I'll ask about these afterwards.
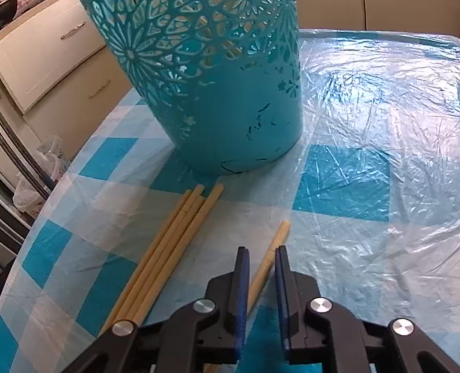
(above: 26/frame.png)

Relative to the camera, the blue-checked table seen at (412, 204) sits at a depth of 0.12 metres.
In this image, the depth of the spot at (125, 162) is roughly 0.23 metres.
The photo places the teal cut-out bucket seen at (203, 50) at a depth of 0.11 metres.
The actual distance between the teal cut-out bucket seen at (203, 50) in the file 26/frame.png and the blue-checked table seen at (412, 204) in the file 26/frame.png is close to 0.13 metres.
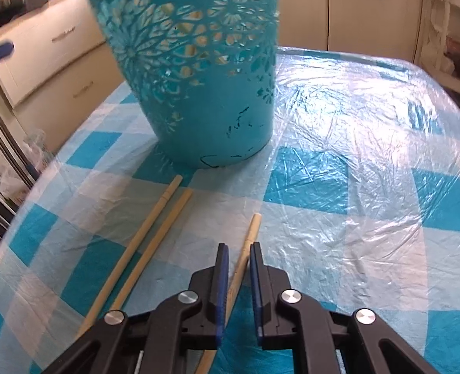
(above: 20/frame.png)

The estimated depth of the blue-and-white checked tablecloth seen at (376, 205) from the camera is 0.13 metres.
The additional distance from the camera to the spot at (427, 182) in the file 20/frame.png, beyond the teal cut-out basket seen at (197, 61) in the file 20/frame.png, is 0.02 metres.
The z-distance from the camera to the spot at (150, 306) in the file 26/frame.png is 0.13 metres.
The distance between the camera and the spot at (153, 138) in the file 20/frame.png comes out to 0.22 metres.
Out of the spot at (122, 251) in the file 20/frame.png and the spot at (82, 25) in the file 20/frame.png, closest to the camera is the spot at (122, 251) in the file 20/frame.png.
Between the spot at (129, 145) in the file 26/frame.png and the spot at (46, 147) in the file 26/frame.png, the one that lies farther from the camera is the spot at (46, 147) in the file 26/frame.png.
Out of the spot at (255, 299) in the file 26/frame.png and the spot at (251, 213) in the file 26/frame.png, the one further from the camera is the spot at (251, 213) in the file 26/frame.png.
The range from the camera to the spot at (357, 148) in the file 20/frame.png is 0.17 metres.
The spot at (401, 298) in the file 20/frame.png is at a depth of 0.09 metres.
